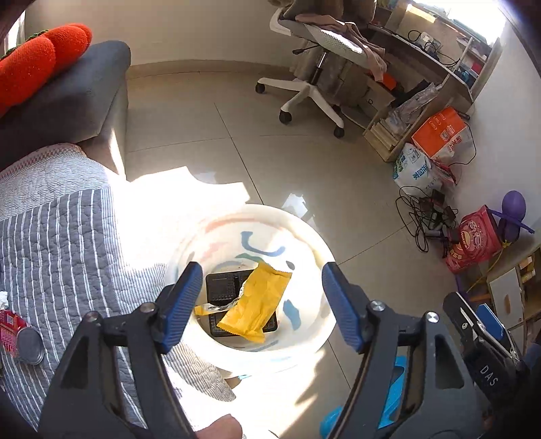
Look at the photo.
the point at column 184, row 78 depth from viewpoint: 95.3 cm
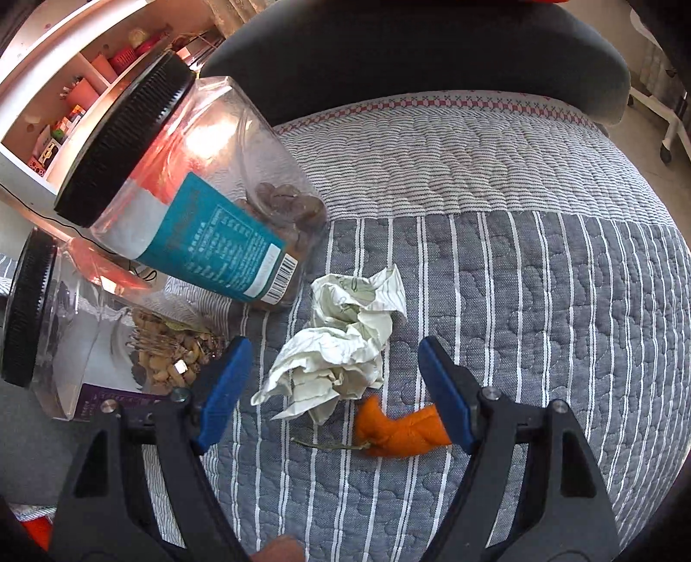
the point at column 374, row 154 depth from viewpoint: 20.4 cm
